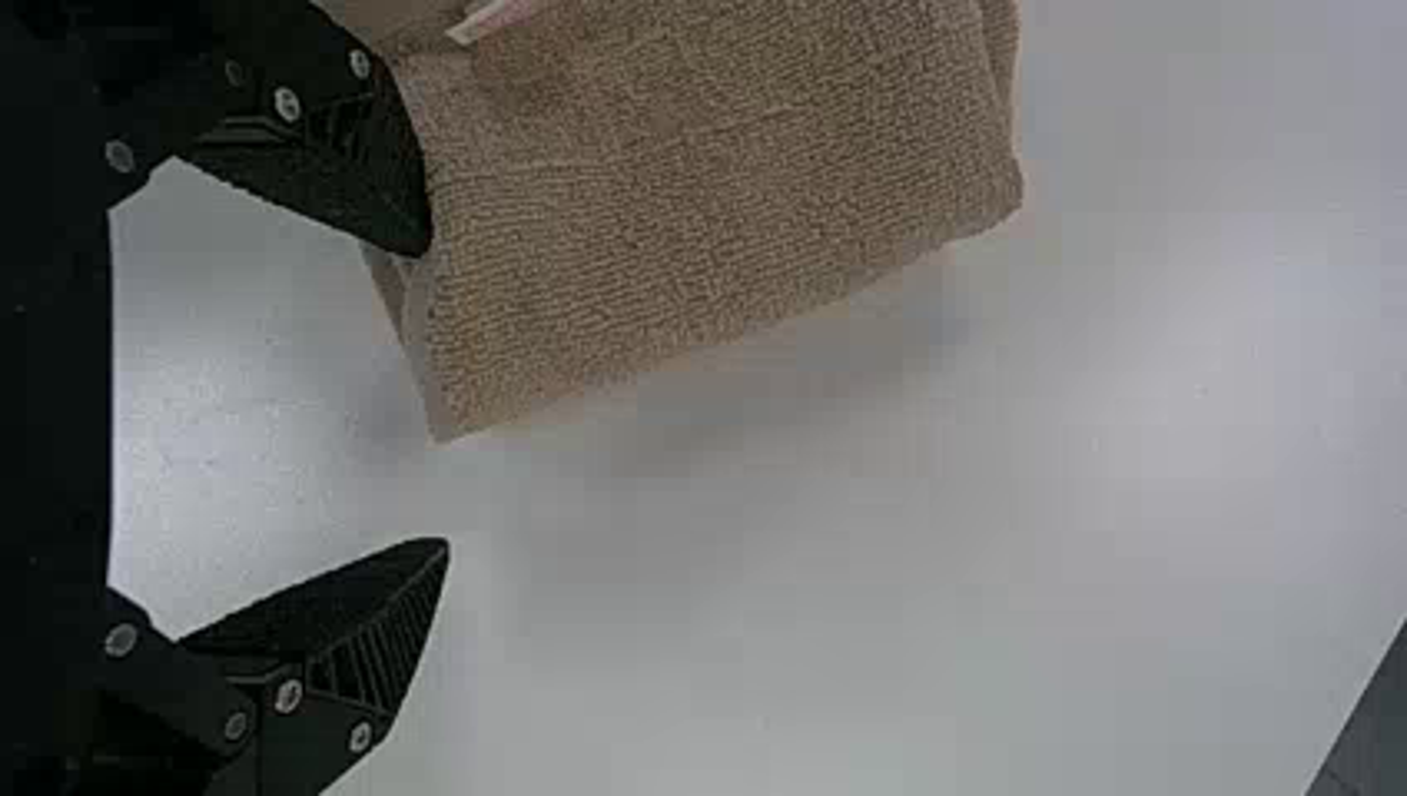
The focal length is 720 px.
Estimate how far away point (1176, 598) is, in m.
0.243
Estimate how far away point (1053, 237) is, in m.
0.243
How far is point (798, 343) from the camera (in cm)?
22.9
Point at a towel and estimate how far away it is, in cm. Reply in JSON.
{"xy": [705, 157], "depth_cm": 21.3}
